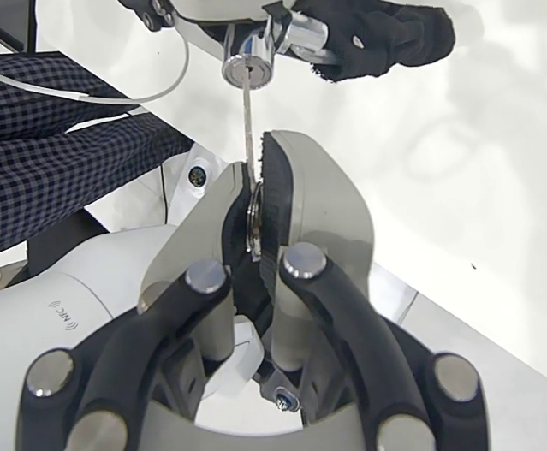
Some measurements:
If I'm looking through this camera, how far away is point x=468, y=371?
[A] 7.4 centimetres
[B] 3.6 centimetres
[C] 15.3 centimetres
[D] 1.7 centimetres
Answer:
[A]
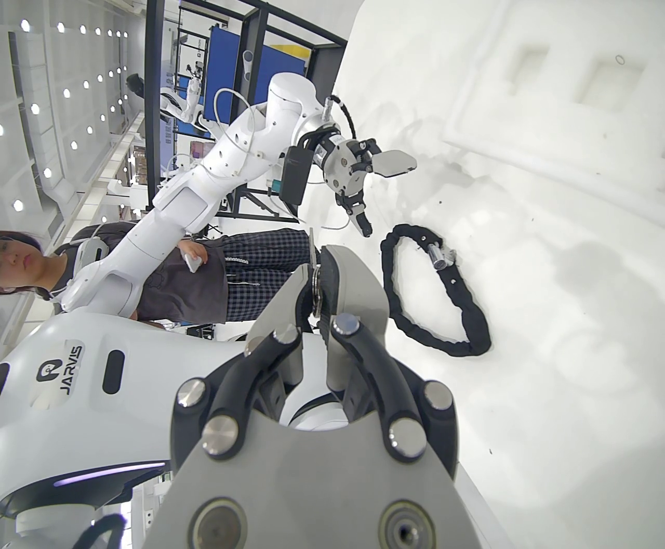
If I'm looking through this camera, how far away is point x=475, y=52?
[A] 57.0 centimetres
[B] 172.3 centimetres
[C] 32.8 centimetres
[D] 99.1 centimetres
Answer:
[C]
